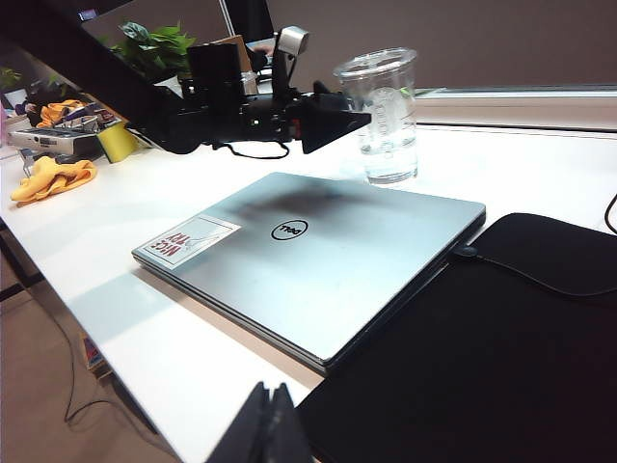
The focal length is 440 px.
Do you think point (445, 28) or point (74, 395) is closer to the camera?
Answer: Point (445, 28)
How far away from the viewer does point (258, 124) sit?
Answer: About 511 millimetres
is point (520, 149) nearer to camera compared to point (433, 266)
Answer: No
